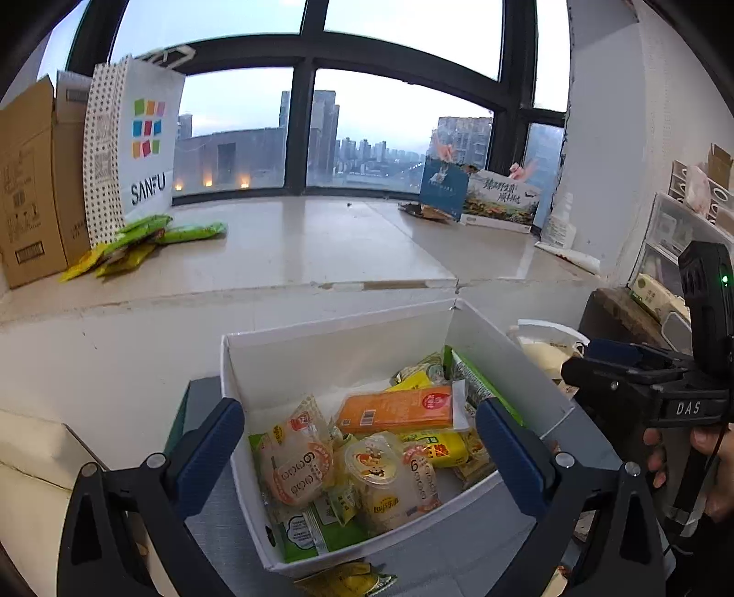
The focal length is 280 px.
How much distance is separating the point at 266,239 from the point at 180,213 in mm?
352

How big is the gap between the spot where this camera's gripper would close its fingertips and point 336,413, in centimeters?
20.8

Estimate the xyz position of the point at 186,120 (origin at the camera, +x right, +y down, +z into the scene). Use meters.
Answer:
(-0.502, -0.564, 0.537)

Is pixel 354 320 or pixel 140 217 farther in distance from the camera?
pixel 140 217

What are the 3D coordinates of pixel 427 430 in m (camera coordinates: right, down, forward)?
(0.065, 0.112, 0.263)

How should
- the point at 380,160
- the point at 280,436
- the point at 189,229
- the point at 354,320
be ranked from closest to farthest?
1. the point at 280,436
2. the point at 354,320
3. the point at 189,229
4. the point at 380,160

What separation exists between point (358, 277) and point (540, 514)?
32.2 centimetres

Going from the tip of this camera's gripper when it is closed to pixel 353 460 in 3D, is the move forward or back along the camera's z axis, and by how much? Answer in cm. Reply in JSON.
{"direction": "forward", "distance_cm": 7.2}

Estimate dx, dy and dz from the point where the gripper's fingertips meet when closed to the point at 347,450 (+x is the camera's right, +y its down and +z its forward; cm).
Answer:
(-1.1, 7.1, 7.9)

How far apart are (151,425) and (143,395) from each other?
0.269ft

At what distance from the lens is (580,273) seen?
54.3cm

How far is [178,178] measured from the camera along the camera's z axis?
627 mm

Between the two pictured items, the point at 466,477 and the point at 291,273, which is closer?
the point at 466,477

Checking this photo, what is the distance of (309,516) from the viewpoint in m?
0.195

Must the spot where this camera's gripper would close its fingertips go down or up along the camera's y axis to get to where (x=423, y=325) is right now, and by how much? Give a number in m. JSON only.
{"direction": "up", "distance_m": 0.026}

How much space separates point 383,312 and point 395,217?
393 millimetres

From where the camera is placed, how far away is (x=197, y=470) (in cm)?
6.7

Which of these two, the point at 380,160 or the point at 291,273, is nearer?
the point at 291,273

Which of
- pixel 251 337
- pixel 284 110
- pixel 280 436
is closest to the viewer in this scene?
pixel 280 436

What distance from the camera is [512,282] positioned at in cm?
42.1

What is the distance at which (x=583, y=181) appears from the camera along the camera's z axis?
550 millimetres

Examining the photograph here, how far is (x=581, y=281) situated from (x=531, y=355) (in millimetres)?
346

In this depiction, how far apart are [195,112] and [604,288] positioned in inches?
47.62

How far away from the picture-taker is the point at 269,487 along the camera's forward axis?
21.2cm

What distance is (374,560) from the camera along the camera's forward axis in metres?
0.187

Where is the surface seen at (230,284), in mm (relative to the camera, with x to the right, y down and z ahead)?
(-155, -39, 304)

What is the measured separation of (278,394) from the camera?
0.307 m
